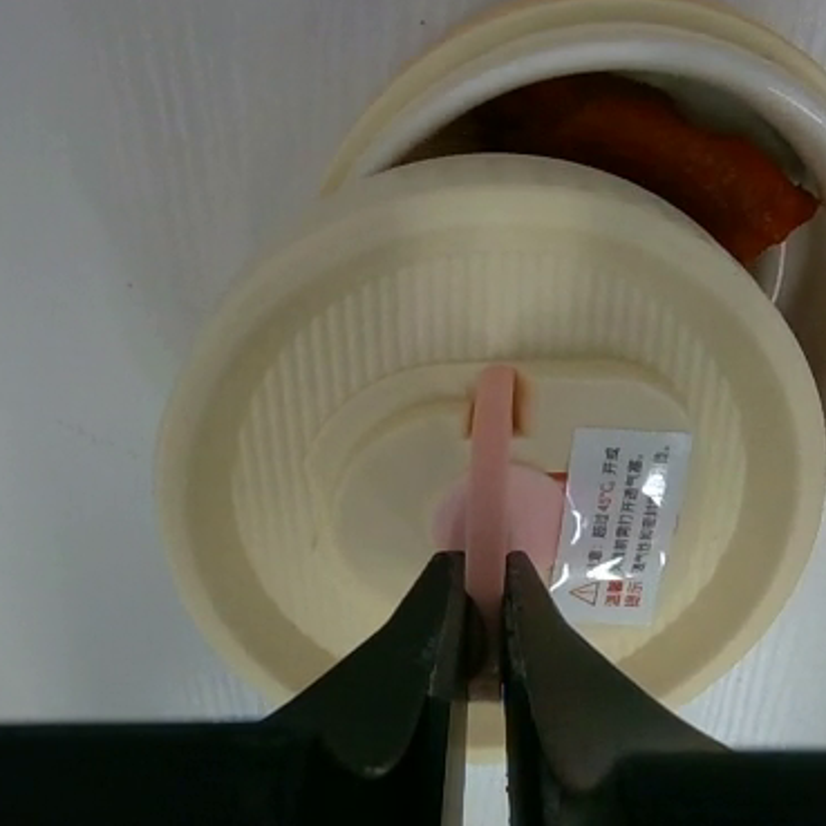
depth of the white sticker at (625, 475)
Use centimeters. Format: JSON
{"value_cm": 15.0}

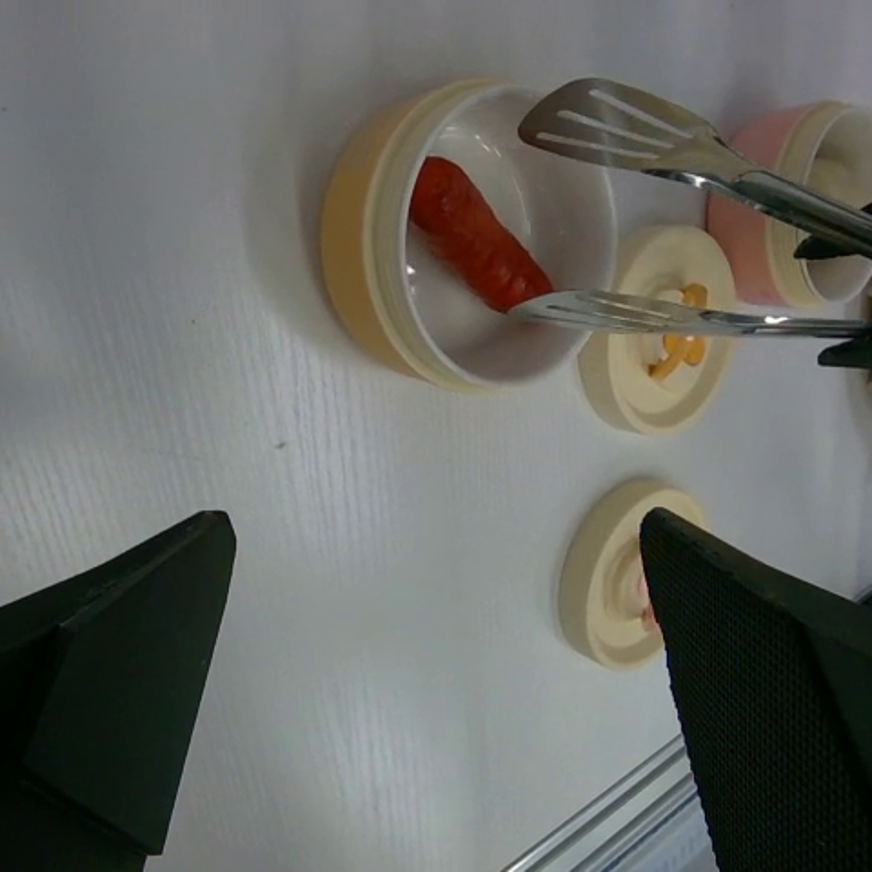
depth of the red sausage at (449, 209)
Use centimeters. Format: JSON
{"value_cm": 24.5}

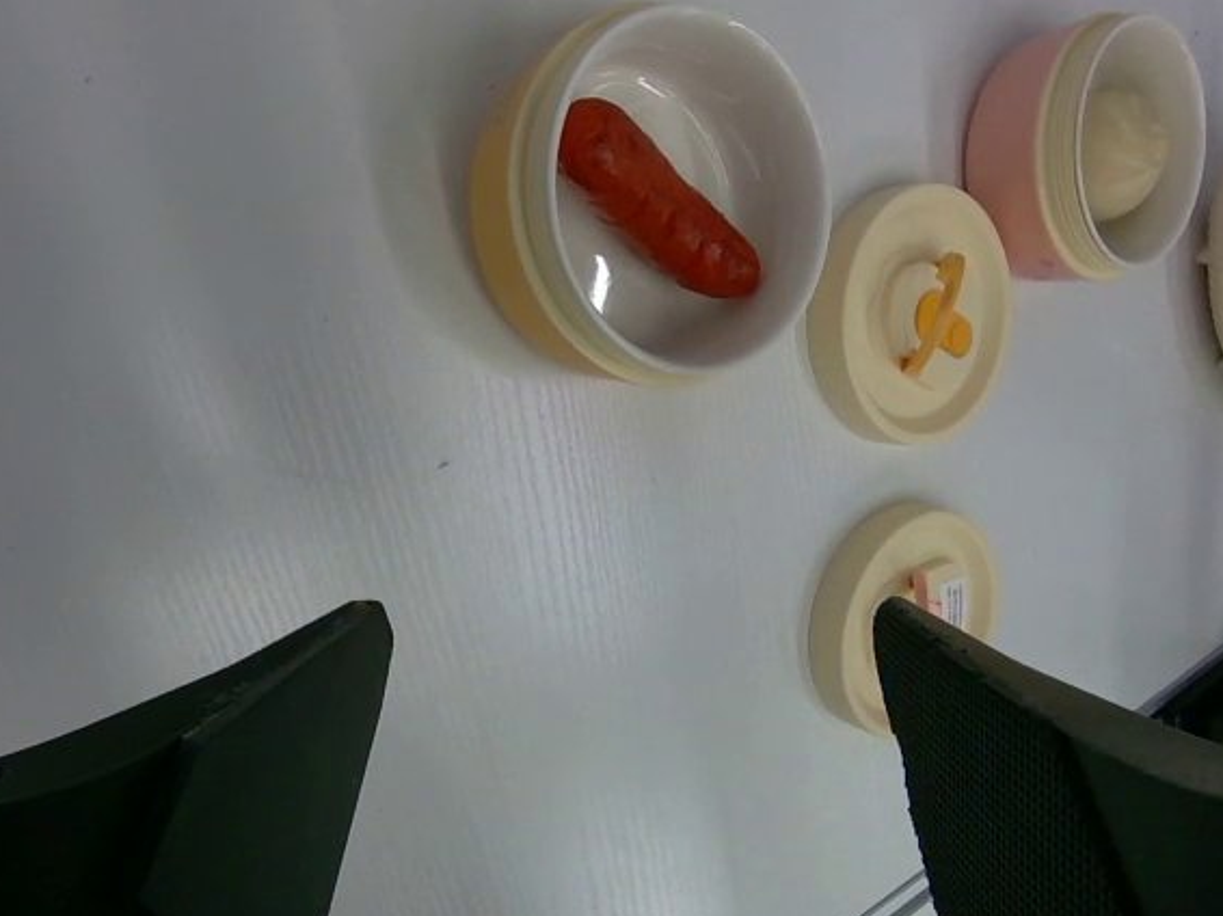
depth of the sausage at (638, 193)
Use centimeters. Format: JSON
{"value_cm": 25.5}

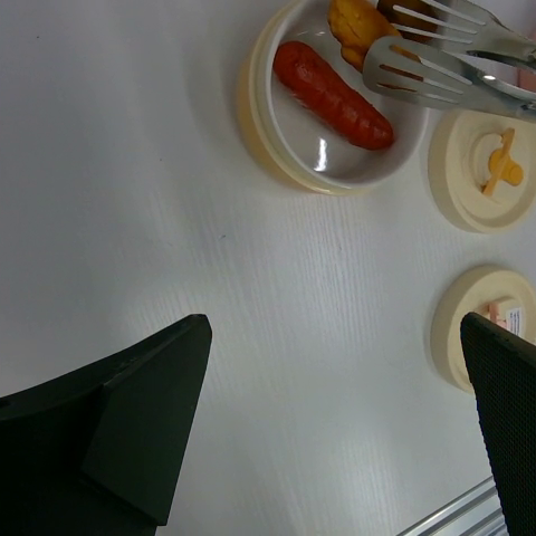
depth of the white sticker at (515, 315)
Use centimeters. Format: JSON
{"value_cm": 39.3}

